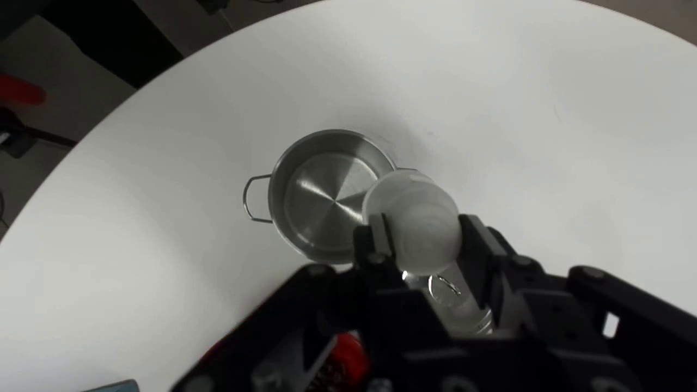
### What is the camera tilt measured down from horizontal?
About 87 deg.

